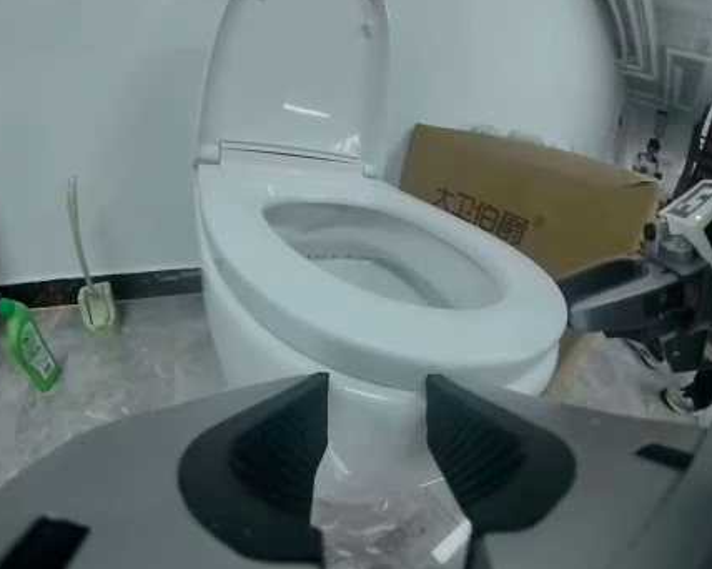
Q: From where this photo was taken, how far away is the seat seen at x=340, y=316? Tell me briefly.
A: Roughly 11.6 centimeters from the viewpoint.
Q: From where this photo was taken, how far away is the lid seen at x=301, y=50? Tell me briefly.
A: Roughly 38.1 centimeters from the viewpoint.
Q: From where this photo was taken, how far away is the spot at pixel x=458, y=127? Tell me briefly.
A: Roughly 92.3 centimeters from the viewpoint.
Q: From where this photo was taken, how far away is the spot at pixel x=338, y=313? Tell me briefly.
A: Roughly 11.7 centimeters from the viewpoint.
